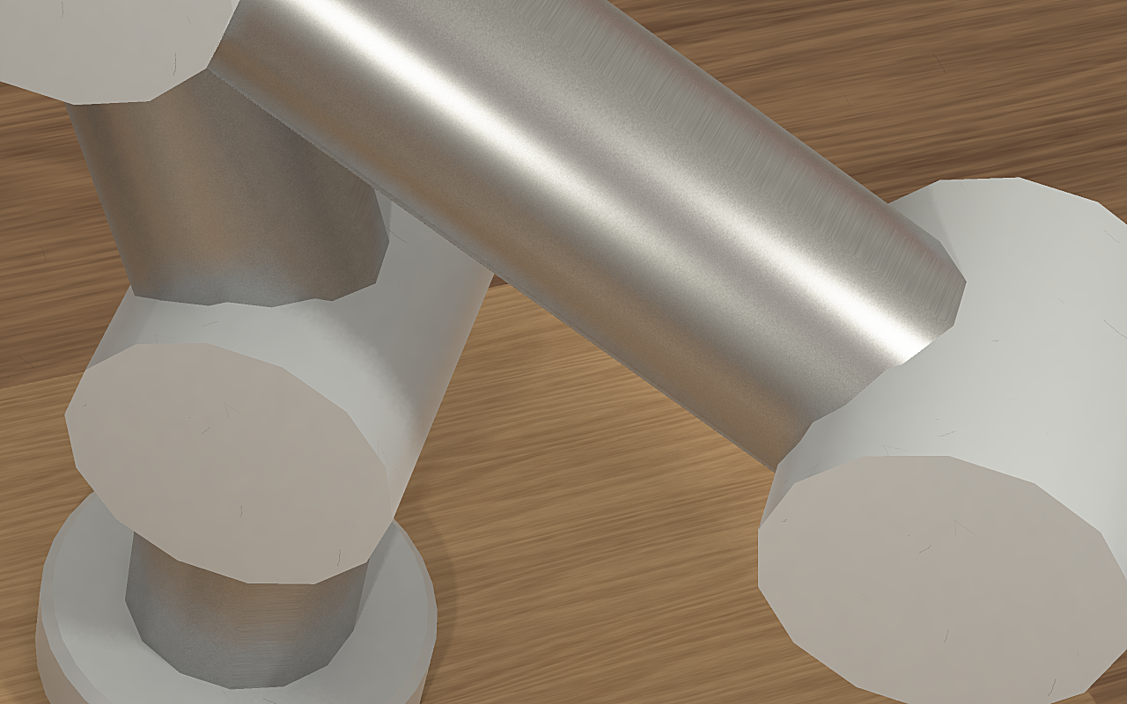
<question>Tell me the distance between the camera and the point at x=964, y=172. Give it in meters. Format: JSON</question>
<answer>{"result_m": 2.55}</answer>
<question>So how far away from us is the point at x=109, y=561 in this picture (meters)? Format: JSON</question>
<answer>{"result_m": 1.14}</answer>
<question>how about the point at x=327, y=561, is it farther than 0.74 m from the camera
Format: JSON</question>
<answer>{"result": true}</answer>
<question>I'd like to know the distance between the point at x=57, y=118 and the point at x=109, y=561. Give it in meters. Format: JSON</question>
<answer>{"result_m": 1.31}</answer>
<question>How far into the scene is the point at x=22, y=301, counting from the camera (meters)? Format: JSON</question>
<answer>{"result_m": 2.28}</answer>
